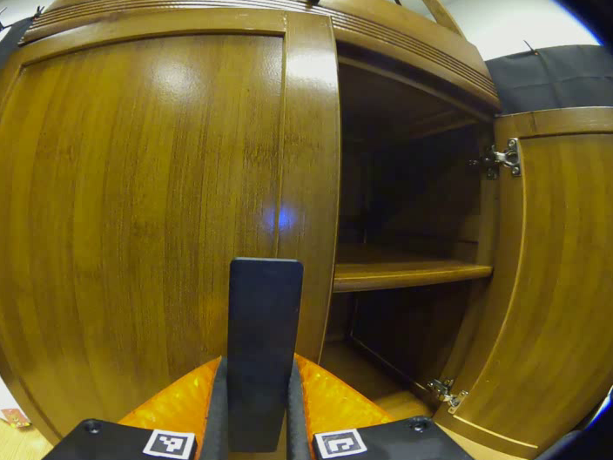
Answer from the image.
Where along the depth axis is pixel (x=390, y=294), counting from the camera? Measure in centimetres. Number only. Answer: 51.9
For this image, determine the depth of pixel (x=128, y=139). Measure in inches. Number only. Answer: 5.5
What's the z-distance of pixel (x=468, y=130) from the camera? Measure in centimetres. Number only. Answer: 32.9
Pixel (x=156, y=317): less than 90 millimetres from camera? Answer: nope
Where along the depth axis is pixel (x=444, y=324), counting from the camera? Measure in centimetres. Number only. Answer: 37.0
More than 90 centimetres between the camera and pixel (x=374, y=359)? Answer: nope
